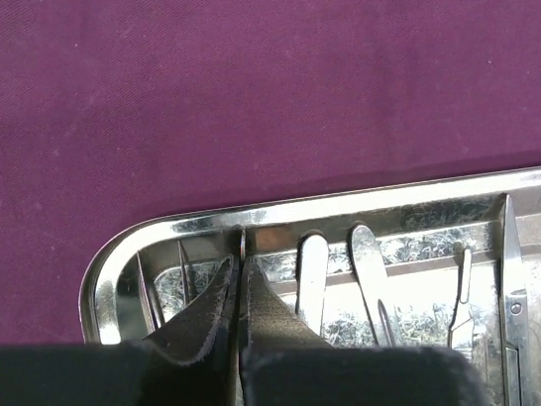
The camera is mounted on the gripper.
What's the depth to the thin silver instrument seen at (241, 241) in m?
~0.148 meters
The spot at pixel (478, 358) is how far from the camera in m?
~0.168 meters
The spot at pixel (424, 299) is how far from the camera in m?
~0.161 meters
